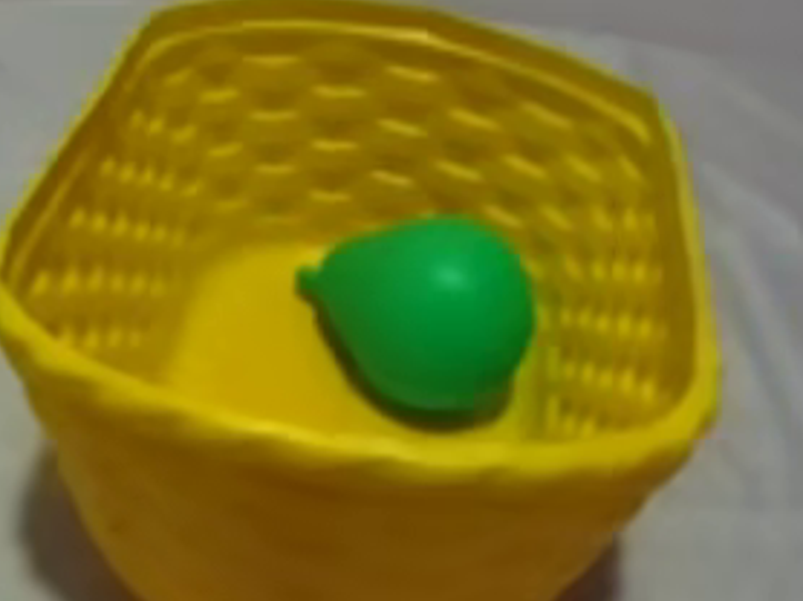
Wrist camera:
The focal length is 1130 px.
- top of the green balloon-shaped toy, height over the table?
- 56 mm
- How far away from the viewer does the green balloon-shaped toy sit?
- 355 mm
